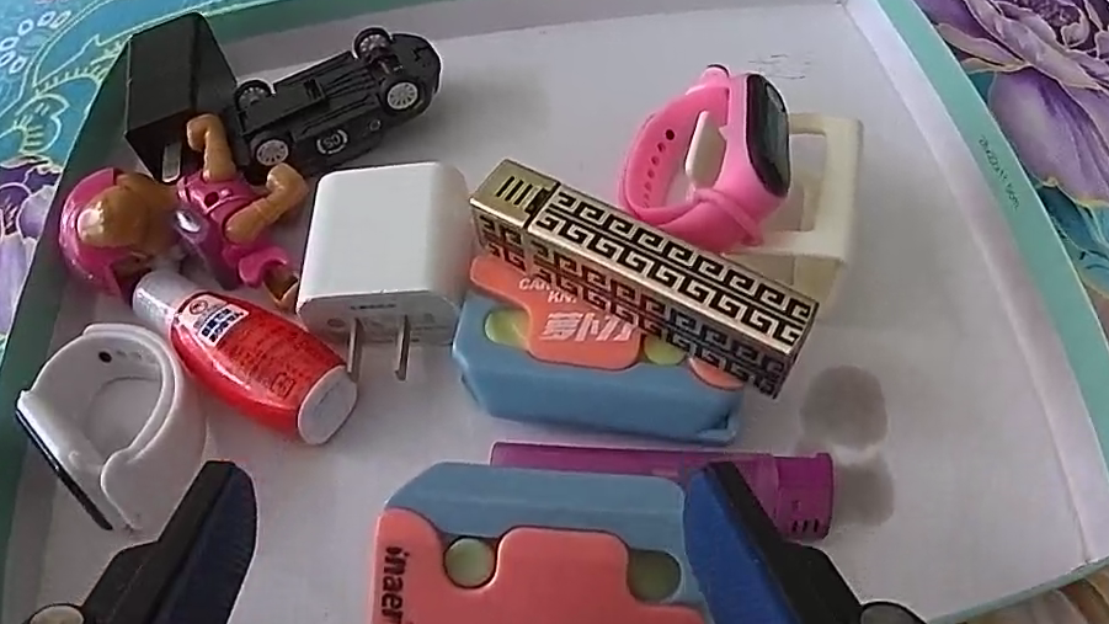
relative to the pink watch, is the white plug charger left or right in the picture?
Answer: Left.
If the fingers spread to 7 cm, is the white plug charger too wide for them?
Answer: No.
For a robot that picked up the red glue bottle, which way would it carry it to reach the gold patterned lighter, left or right in the frame?
Answer: Right.
For the white plug charger to reach the red glue bottle, which vertical direction in the image does it need to move?
Answer: Down.
The pink watch doesn't move. Which way, right or left, does the overturned black toy car need to travel in the image to reach it?
Answer: Right.
Seen from the camera, does the gold patterned lighter have to move closer or farther to get over to the overturned black toy car?
Answer: Farther.
